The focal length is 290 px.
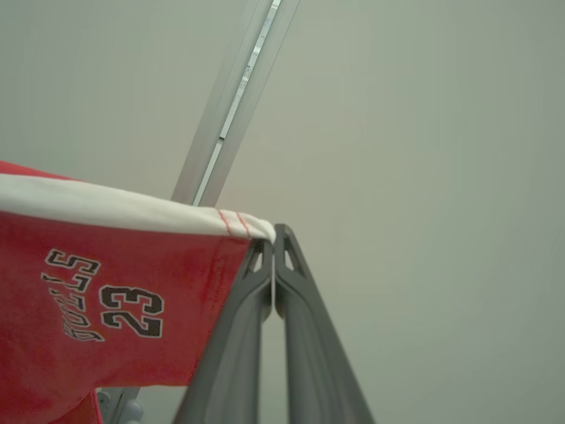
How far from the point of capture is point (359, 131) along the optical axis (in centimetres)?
50.2

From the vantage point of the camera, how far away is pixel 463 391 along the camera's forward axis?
1.683ft

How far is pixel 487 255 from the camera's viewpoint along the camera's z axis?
1.520ft

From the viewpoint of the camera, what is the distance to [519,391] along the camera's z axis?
0.490m

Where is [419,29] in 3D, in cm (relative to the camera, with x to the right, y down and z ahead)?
(22.4, -29.7, 47.7)

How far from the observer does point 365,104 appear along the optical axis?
499 millimetres

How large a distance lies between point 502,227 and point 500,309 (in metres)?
0.134

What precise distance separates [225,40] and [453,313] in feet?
2.006

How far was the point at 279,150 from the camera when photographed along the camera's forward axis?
510 millimetres

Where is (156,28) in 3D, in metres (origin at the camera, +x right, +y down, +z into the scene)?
(-0.228, -0.333, 0.502)

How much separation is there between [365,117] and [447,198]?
0.605ft

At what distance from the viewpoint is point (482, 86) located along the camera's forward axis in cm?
44.3

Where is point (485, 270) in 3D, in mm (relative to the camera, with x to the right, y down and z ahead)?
(317, 91, 467)

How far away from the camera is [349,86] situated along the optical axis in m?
0.498

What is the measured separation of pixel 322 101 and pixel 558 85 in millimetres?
341

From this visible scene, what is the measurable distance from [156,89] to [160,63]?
47mm

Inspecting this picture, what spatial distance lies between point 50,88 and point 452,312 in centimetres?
83.9

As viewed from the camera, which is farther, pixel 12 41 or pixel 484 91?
pixel 12 41

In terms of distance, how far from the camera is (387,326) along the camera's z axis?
0.524 meters

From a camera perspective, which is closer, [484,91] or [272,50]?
[484,91]
